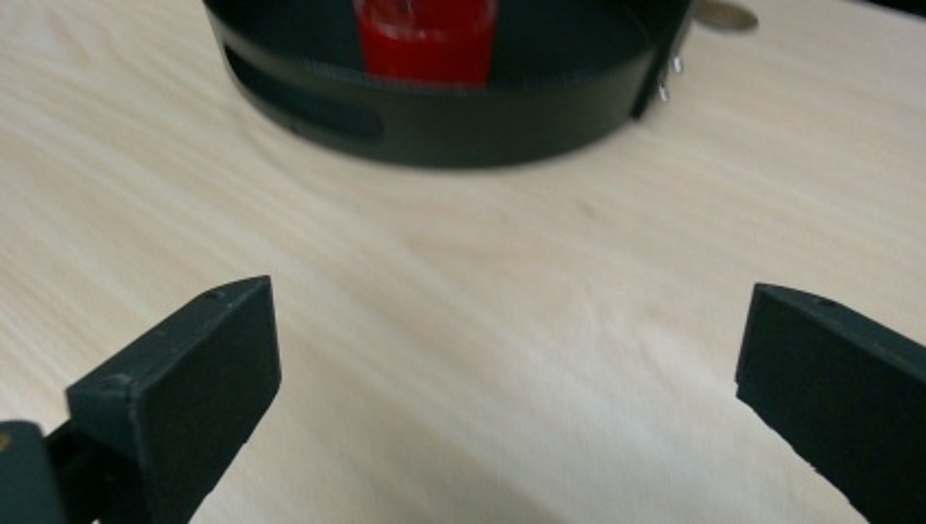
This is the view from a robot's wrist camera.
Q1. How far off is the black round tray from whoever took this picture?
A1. 0.259 metres.

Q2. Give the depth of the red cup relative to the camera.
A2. 0.205 metres.

